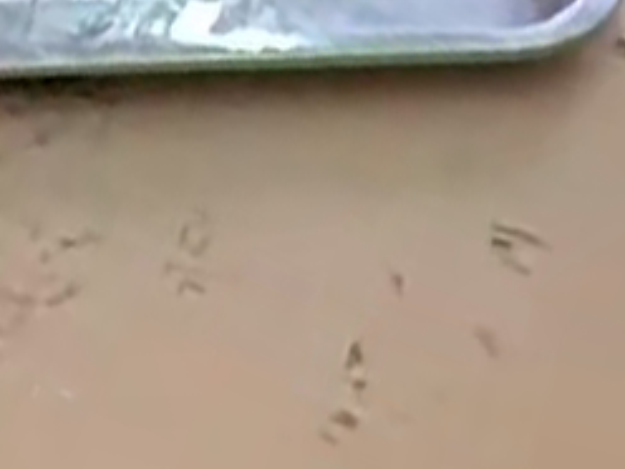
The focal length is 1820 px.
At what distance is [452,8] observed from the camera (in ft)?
1.898

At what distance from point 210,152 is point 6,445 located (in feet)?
0.359

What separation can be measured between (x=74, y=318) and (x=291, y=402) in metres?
0.063

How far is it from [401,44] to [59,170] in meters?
0.121

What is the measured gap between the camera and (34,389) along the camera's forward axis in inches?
18.50

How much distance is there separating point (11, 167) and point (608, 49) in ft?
0.617

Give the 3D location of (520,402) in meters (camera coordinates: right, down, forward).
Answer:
(0.053, 0.043, 0.485)

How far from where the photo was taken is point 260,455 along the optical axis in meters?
0.466

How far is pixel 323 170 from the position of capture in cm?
51.6

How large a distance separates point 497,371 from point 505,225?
45mm

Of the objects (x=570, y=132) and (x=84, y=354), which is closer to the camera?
(x=84, y=354)

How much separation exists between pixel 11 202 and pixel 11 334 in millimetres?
47

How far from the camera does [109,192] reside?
20.22 inches

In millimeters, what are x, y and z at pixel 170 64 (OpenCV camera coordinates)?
(-42, -50, 536)

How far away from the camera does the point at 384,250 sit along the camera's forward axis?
0.511 metres

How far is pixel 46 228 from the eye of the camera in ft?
1.671

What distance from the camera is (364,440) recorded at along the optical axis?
475 millimetres

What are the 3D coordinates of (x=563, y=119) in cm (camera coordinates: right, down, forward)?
(7.4, -3.4, 55.4)

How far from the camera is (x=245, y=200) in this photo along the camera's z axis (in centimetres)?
50.7
